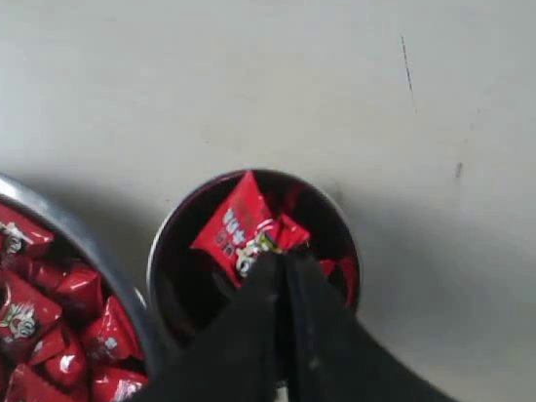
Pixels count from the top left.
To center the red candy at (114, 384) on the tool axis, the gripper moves 7.0 cm left and 8.6 cm down.
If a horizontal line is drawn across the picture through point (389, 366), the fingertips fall above it.
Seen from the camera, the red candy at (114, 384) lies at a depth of 20.0 cm.
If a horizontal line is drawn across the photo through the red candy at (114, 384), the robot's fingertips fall above it.
